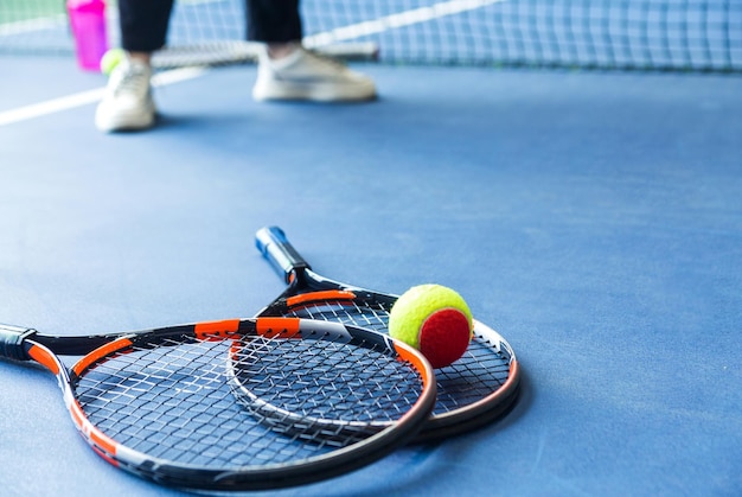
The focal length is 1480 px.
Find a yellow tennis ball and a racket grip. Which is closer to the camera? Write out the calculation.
Yellow tennis ball: pixel (433, 323), depth ≈ 125.5 cm
Racket grip: pixel (280, 253), depth ≈ 153.4 cm
Compare the depths: 125.5 < 153.4
Closer: yellow tennis ball
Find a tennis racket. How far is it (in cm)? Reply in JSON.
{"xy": [371, 310], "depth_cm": 138.8}
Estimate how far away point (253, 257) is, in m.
1.620
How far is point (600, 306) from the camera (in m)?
1.448
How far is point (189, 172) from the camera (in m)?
1.999
